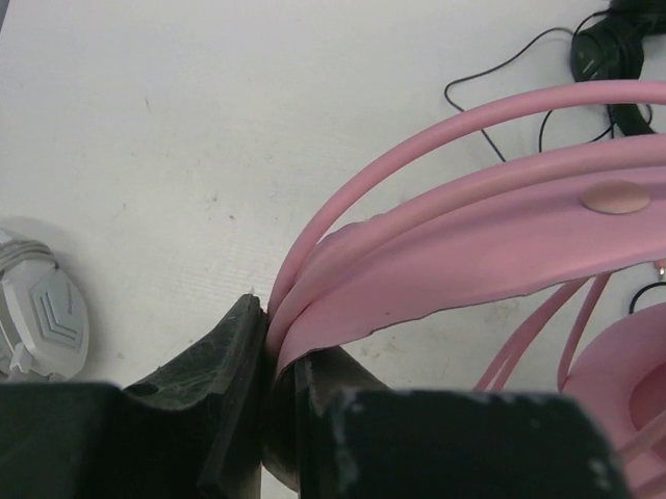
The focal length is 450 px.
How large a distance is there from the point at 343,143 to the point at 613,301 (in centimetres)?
30.1

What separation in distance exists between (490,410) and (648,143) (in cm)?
7.9

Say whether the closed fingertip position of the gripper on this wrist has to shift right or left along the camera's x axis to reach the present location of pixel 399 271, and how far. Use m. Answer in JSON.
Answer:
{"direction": "right", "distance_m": 0.032}

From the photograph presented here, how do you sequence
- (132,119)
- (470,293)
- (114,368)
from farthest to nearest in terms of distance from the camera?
1. (132,119)
2. (114,368)
3. (470,293)

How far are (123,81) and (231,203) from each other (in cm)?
18.8

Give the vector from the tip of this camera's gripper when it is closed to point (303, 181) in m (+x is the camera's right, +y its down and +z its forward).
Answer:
(-0.013, -0.088, 0.314)

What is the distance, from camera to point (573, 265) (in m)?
0.087

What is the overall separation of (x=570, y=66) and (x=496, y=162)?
13.3 centimetres

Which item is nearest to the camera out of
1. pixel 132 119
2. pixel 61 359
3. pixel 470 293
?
pixel 470 293

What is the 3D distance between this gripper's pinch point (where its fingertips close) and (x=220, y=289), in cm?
30.8

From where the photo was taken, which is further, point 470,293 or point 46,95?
point 46,95

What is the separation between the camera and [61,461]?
2.9 cm

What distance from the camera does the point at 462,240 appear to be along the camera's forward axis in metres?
0.093

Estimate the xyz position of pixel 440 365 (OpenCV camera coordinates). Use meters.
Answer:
(0.101, 0.110, 0.434)

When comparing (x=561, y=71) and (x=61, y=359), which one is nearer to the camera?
(x=61, y=359)

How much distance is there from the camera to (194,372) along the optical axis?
0.082 meters

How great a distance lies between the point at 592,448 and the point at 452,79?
50.2 cm

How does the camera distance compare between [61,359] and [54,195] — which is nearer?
[61,359]

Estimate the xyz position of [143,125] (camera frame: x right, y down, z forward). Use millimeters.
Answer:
(-204, -134, 469)

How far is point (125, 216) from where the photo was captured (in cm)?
45.2

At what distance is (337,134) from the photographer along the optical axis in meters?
0.472

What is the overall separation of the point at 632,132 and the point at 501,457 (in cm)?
52.6

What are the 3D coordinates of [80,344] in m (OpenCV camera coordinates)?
(-0.226, 0.085, 0.383)

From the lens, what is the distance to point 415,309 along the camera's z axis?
91 mm

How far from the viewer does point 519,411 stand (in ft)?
0.113

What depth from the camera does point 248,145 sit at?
467mm

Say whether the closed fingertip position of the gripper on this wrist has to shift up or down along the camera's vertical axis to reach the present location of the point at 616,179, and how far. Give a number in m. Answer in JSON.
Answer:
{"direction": "up", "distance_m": 0.032}
